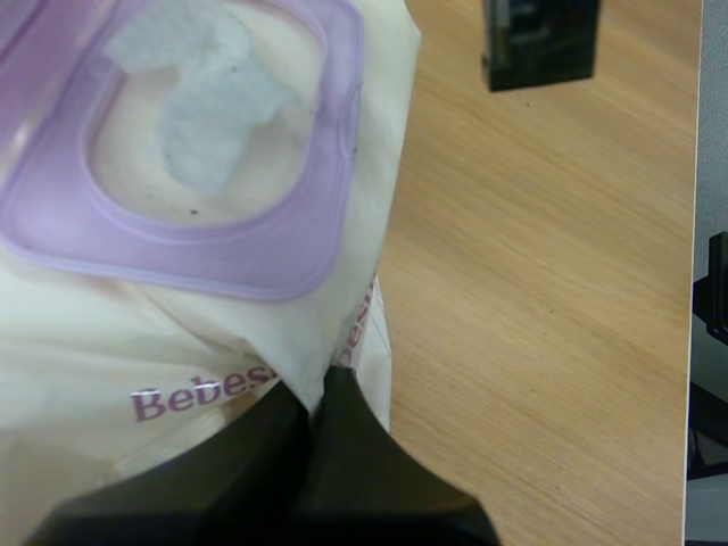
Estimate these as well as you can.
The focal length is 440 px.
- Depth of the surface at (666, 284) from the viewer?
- It's 242 mm away.
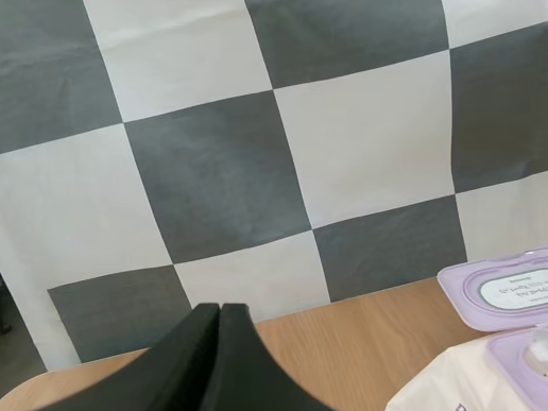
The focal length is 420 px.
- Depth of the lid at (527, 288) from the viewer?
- It's 282 mm away.
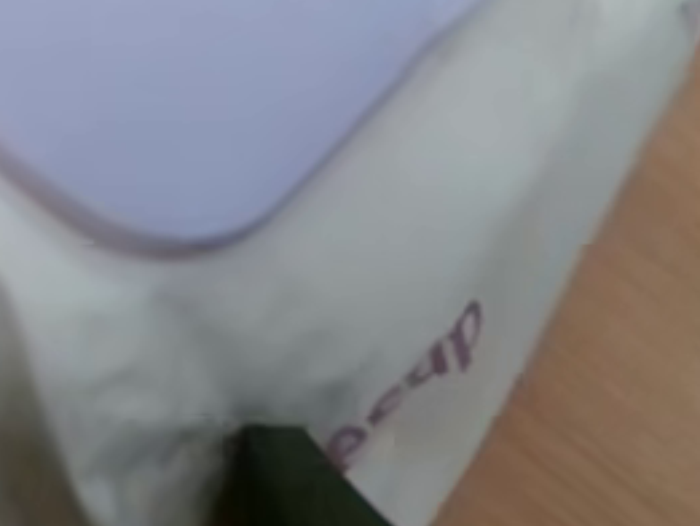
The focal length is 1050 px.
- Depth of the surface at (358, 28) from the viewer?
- It's 115 mm away.
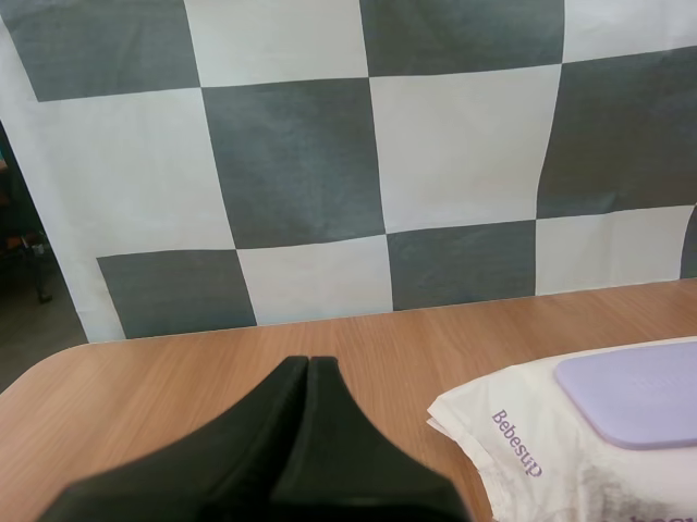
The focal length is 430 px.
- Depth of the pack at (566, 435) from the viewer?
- It's 211 mm away.
